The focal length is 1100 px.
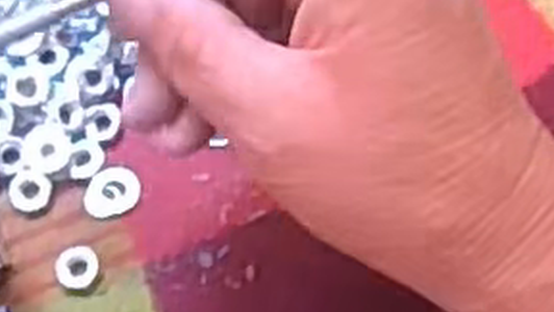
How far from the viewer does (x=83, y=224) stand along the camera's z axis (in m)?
0.37

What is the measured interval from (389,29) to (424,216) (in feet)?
0.14

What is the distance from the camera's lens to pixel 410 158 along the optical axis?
0.24m

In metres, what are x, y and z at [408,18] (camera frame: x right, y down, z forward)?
(0.029, -0.030, 0.238)

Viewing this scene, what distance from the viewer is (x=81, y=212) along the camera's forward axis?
0.37 m

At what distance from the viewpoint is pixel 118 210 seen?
0.37m

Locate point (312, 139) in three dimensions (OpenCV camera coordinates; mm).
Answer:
(8, -4, 244)

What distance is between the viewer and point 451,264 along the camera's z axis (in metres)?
0.25

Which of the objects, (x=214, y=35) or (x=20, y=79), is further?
(x=20, y=79)

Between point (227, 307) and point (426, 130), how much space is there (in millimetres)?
136

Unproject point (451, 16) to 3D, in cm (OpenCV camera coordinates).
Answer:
(3.9, -3.1, 24.3)

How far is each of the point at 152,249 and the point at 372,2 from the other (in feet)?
0.51

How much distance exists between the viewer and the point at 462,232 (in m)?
0.25

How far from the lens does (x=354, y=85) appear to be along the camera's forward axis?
0.786 ft

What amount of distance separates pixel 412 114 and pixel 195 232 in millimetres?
142

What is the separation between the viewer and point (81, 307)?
360 millimetres

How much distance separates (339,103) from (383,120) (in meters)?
0.01

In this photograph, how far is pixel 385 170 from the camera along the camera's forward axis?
0.790ft

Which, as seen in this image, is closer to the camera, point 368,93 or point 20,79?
point 368,93

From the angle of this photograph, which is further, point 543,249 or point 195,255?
point 195,255
